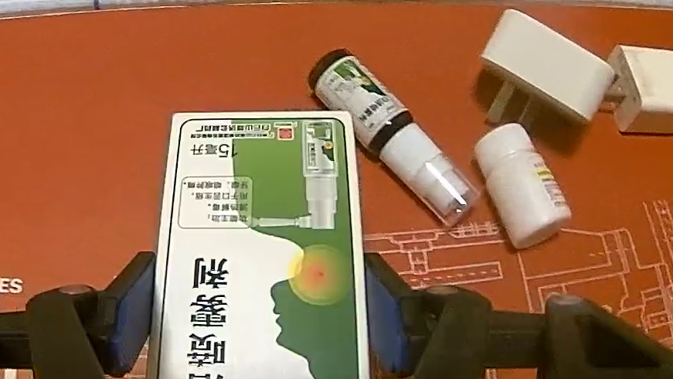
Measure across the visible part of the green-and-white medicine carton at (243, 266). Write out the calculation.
Physical span ~ 5.1 cm
Edge pixels: (155, 266), (364, 266)
Span in pixels = 364 - 155 = 209 px
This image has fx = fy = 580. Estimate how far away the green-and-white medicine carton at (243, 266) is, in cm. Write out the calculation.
Depth = focal length * physical span / span in pixels = 580 * 5.1 / 209 = 14.2 cm
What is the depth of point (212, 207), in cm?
14.7
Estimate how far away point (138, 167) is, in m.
0.243
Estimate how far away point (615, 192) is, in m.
0.234
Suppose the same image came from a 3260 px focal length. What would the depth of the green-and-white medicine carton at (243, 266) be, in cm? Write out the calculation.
Depth = focal length * physical span / span in pixels = 3260 * 5.1 / 209 = 79.6 cm
